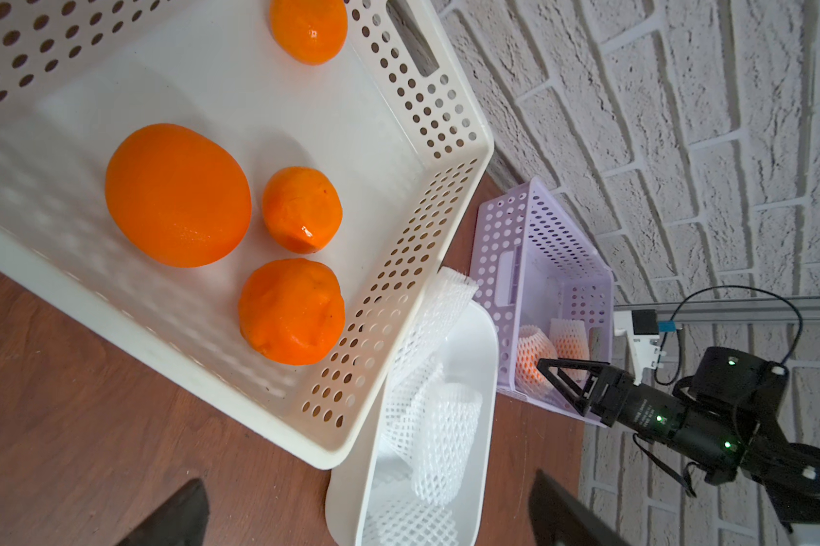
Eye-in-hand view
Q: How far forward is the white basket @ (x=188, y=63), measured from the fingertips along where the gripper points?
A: 22.1 centimetres
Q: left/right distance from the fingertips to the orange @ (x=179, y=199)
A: left: 10.5 centimetres
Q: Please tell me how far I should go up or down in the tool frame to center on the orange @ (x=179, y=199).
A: up: 5.4 centimetres
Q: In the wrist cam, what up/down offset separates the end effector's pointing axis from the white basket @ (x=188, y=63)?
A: up: 12.4 centimetres
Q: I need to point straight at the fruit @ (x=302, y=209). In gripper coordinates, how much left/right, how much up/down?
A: left: 5.0 centimetres, up: 3.6 centimetres
